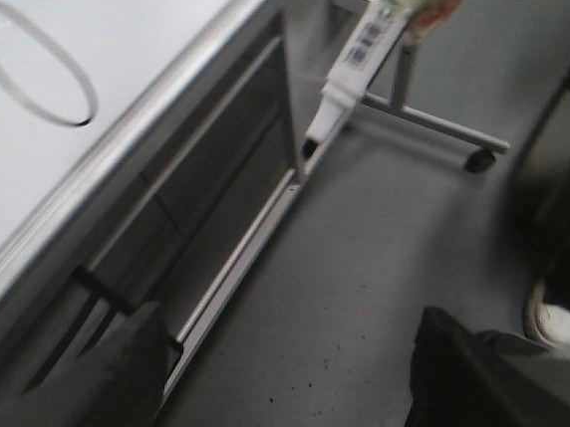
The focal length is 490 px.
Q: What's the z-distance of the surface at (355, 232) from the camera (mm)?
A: 1138
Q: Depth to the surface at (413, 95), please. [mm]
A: 1306
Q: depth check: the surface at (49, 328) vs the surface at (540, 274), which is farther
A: surface at (540, 274)
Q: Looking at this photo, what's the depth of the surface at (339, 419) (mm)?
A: 960
